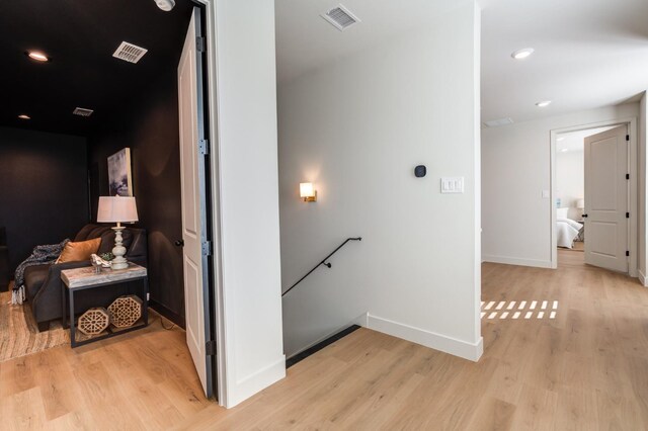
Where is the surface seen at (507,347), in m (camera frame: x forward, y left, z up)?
(2.49, -1.46, -1.05)

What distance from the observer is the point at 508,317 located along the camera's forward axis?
3.15m

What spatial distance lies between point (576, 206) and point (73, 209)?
40.9 ft

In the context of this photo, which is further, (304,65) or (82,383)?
(304,65)

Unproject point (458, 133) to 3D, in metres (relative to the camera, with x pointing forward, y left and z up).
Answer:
(2.30, -0.99, 0.61)

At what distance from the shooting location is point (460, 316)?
7.73 feet

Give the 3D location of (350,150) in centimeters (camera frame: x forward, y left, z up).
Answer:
(303, -26, 63)

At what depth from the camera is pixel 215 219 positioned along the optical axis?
175cm

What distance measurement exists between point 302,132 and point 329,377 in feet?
8.22

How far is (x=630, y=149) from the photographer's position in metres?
4.59

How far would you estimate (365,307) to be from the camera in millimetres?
2977

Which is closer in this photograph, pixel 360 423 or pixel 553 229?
pixel 360 423

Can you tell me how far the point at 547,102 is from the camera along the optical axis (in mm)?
4465

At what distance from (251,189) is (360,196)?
1348mm

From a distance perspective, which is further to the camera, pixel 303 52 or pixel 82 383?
pixel 303 52

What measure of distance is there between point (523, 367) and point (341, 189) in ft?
6.67

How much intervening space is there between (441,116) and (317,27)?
1236mm

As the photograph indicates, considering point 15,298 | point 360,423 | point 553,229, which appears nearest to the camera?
point 360,423

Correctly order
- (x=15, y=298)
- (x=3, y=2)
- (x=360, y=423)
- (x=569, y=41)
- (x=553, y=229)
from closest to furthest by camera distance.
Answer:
(x=360, y=423) < (x=3, y=2) < (x=569, y=41) < (x=15, y=298) < (x=553, y=229)

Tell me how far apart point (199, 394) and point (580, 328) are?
324cm

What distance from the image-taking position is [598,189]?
5.18 metres

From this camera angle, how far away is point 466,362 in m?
2.25

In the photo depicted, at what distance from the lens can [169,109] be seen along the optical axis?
9.84 feet
